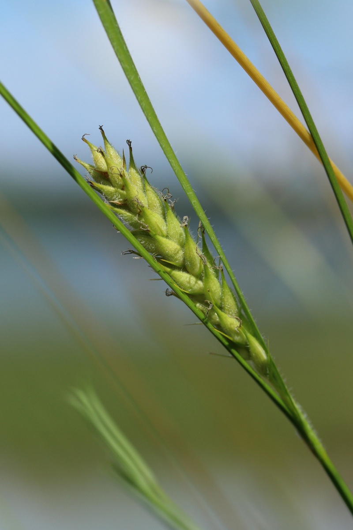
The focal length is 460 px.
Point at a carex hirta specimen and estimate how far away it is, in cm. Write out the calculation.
Pixel: (172, 243)
Edge pixels: (83, 137), (267, 372)
Apparent size = √((267 − 83)² + (372 − 137)²) = 298 px
True size ≈ 2.9 cm
Distance from the camera = focal length × true size / apparent size = 460 × 2.9 / 298 = 4.5 cm
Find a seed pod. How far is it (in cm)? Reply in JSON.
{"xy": [135, 176], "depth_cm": 4.2}
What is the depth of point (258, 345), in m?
0.04
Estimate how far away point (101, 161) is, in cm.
4.0
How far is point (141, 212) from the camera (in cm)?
4.2
